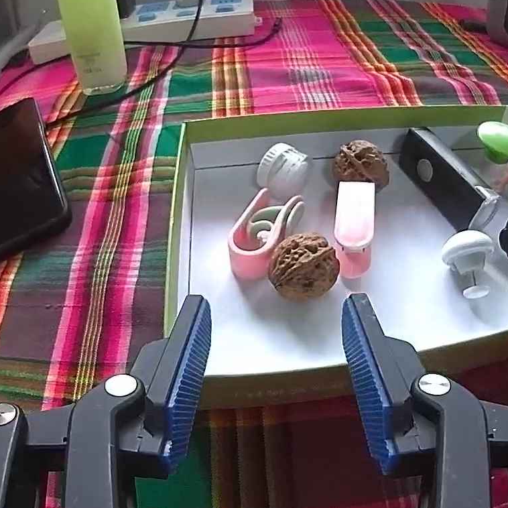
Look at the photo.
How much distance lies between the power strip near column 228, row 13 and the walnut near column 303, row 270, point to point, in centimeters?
31.5 cm

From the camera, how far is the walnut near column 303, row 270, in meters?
0.166 m

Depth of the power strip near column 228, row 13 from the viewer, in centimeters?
38.6 cm

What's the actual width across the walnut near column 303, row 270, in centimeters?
2.9 cm

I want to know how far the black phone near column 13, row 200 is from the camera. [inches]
8.6 in

